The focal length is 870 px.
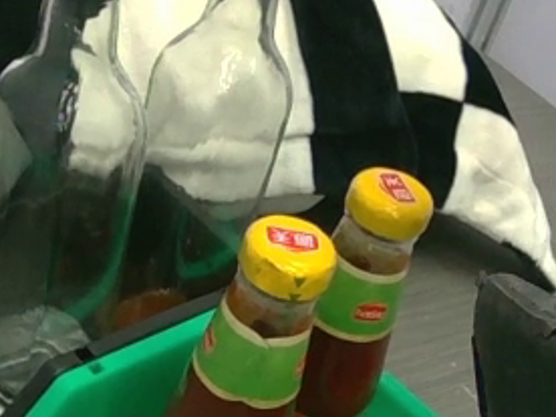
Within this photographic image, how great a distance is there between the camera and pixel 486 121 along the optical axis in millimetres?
595

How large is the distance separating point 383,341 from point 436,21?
0.299 meters

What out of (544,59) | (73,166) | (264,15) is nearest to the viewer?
(73,166)

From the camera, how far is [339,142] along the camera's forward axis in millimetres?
548

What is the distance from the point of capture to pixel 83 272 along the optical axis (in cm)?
37.1

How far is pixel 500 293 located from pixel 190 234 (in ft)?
0.948

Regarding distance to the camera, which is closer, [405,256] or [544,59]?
[405,256]

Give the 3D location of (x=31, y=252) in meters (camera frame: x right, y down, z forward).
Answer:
(-0.103, 0.018, 0.357)

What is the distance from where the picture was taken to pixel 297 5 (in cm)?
53.5

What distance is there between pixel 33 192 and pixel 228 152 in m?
0.097

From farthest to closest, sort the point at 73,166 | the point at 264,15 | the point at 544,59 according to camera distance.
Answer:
the point at 544,59
the point at 264,15
the point at 73,166

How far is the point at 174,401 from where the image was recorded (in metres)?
0.342

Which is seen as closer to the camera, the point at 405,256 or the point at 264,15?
the point at 405,256

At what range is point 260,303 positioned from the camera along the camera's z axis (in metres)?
0.301

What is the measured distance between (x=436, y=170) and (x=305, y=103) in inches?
4.19

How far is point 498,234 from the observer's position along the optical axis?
24.04 inches

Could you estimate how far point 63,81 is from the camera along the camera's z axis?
32.0cm

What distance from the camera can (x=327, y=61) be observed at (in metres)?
0.536

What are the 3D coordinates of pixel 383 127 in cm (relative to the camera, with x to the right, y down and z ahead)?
(6.7, -5.2, 55.9)

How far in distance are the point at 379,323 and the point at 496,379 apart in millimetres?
225

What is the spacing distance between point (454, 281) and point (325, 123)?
0.174m

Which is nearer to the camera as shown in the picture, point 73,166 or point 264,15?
point 73,166

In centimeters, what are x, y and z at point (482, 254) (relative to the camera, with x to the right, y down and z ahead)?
(15.5, 3.5, 67.4)
